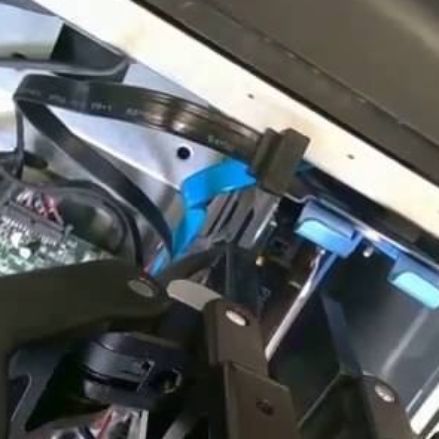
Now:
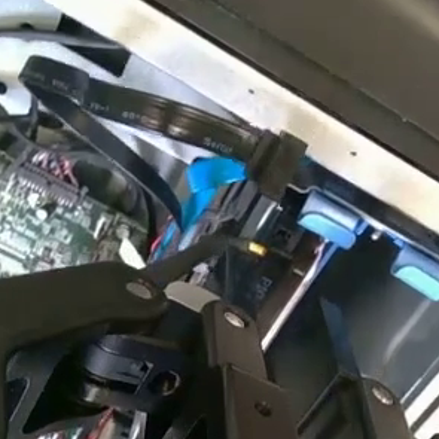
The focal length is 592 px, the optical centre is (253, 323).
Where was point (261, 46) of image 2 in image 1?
[260, 53]
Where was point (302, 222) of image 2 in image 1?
[300, 230]
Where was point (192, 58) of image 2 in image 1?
[193, 65]
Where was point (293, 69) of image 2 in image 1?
[292, 74]
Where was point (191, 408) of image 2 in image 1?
on the gripper
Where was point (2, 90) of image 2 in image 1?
out of view
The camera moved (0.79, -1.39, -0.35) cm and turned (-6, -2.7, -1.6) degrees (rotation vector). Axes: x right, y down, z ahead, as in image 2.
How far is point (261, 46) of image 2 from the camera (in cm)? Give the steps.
Same point in image 1: (260, 53)
Lens distortion: small
Without the rotation = (260, 53) rotated by (6, 2.7, 1.6) degrees = (298, -26)
Shift in y = -26 - 46 = -72 px
Pixels from centre = -26 - 323 = -349 px
Depth = (focal length * move down - pixels from centre * move ahead) / shift = (592 * (-1.39) - (-349) * (-0.35)) / (-72) = (-822.88 - 122.15) / (-72) = -945.03 / (-72) = 13.1 cm
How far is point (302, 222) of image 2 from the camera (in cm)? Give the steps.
Same point in image 1: (300, 230)
Lens distortion: small
Without the rotation = (300, 230) rotated by (6, 2.7, 1.6) degrees = (333, 166)
Shift in y = 166 - 222 = -56 px
Pixels from centre = 166 - 323 = -157 px
Depth = (focal length * move down - pixels from centre * move ahead) / shift = (592 * (-1.39) - (-157) * (-0.35)) / (-56) = (-822.88 - 54.95) / (-56) = -877.83 / (-56) = 15.7 cm
